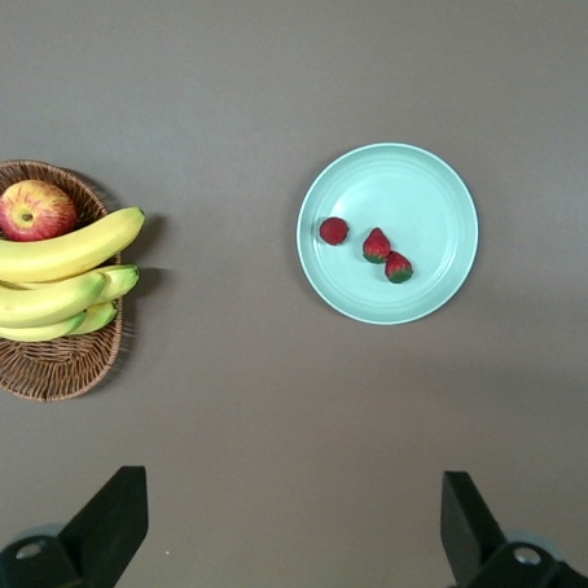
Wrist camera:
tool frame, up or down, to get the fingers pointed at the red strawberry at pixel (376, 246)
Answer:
Up
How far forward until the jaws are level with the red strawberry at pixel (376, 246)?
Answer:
Around 16 in
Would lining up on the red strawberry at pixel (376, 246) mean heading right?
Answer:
Yes
